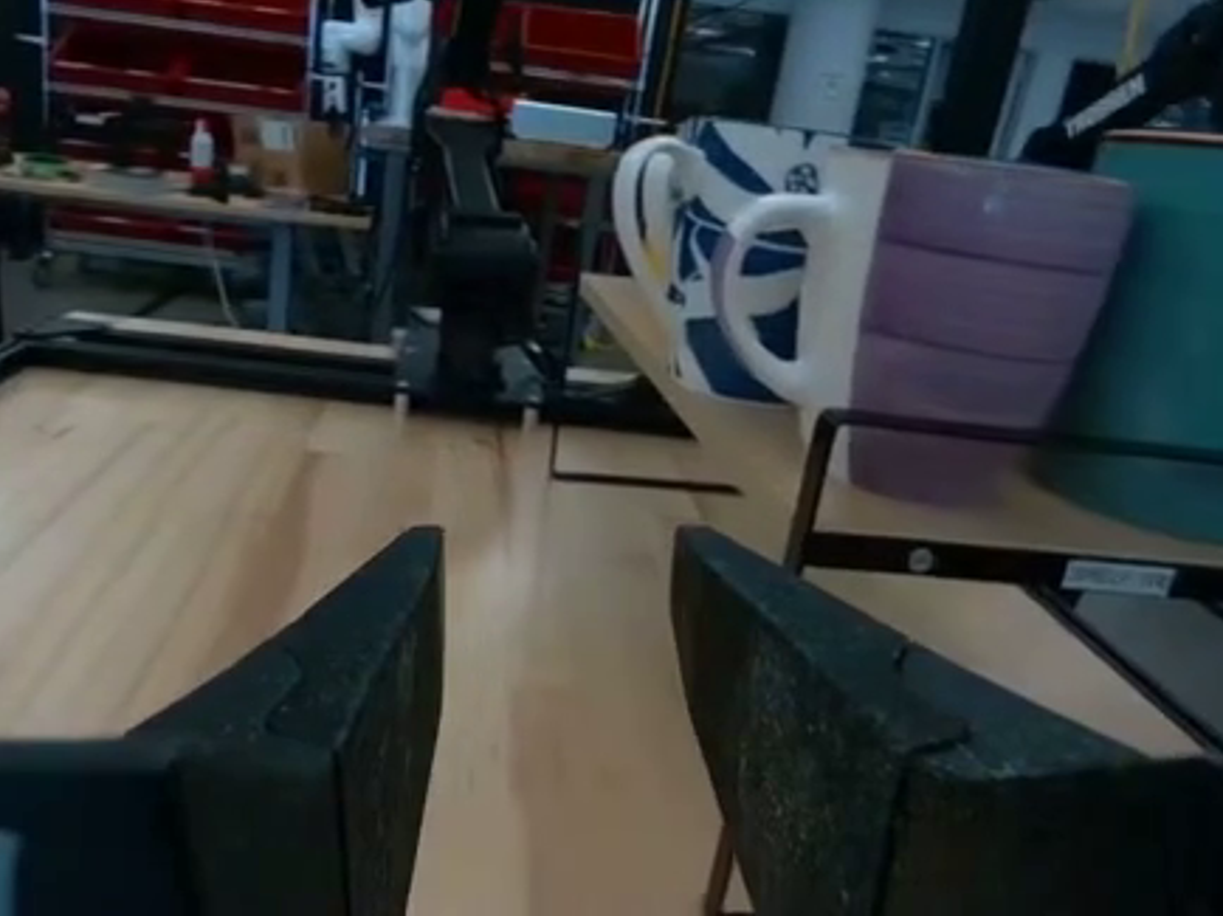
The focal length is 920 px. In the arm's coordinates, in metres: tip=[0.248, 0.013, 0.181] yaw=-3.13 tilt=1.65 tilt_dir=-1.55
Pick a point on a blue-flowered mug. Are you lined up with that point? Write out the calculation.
Blue-flowered mug: at (694, 178)
Spot straight below the gripper: below the picture
Gap right in the picture ≈ 0.063 m
Gap up in the picture ≈ 0.268 m
Picture right, in the arm's axes = (cos(yaw), sin(yaw)) = (cos(-3.13), sin(-3.13)) = (-1.000, -0.012)
Picture up, in the arm's axes = (-sin(yaw), cos(yaw)) = (0.012, -1.000)
Move = gap right * picture right + gap up * picture up = 0.063 * (-1.000, -0.012) + 0.268 * (0.012, -1.000) = (-0.060, -0.269) m
New position = tip + move = (0.248, 0.013) + (-0.060, -0.269) = (0.188, -0.256) m
Distance to move = sqrt((-0.060)^2 + (-0.269)^2) = 0.276 m
Lined up (within 0.02 m)? 0.276 >= 0.02, so no
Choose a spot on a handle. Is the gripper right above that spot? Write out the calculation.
Handle: at (801, 212)
Spot straight below the gripper: below the picture
Gap right in the picture ≈ 0.080 m
Gap up in the picture ≈ 0.186 m
Picture right, in the arm's axes = (cos(yaw), sin(yaw)) = (cos(-3.13), sin(-3.13)) = (-1.000, -0.012)
Picture up, in the arm's axes = (-sin(yaw), cos(yaw)) = (0.012, -1.000)
Move = gap right * picture right + gap up * picture up = 0.080 * (-1.000, -0.012) + 0.186 * (0.012, -1.000) = (-0.078, -0.187) m
New position = tip + move = (0.248, 0.013) + (-0.078, -0.187) = (0.170, -0.174) m
Distance to move = sqrt((-0.078)^2 + (-0.187)^2) = 0.203 m
Lined up (within 0.02 m)? 0.203 >= 0.02, so no
